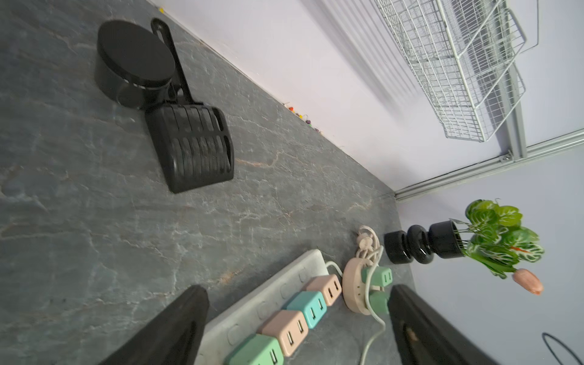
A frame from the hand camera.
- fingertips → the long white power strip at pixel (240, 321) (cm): 18.4
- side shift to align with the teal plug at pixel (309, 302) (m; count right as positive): 0.018
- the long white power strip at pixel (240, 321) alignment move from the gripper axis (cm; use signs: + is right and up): (-6.2, -15.4)
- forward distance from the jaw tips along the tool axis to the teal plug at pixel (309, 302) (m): 0.101
